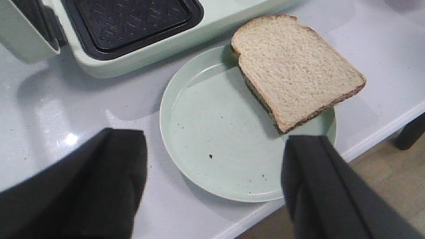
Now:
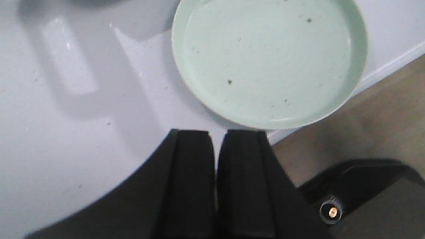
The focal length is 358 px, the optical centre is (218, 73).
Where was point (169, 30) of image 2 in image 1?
[157, 111]
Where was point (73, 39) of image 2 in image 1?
[66, 119]
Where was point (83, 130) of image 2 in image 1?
hidden
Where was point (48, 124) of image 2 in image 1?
hidden
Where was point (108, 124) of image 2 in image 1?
hidden
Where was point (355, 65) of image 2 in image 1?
hidden
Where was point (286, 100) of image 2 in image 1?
[264, 174]
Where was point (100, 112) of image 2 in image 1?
hidden
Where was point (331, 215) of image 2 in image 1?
out of view
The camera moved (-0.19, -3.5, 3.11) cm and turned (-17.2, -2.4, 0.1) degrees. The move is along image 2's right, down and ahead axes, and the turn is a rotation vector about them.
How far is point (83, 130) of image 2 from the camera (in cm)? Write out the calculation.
In image 1: hidden, so can't triangulate
Depth by eye ~ 33.7 cm
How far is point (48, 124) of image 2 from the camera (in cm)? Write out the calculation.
In image 1: hidden, so can't triangulate
Depth by eye ~ 33.9 cm
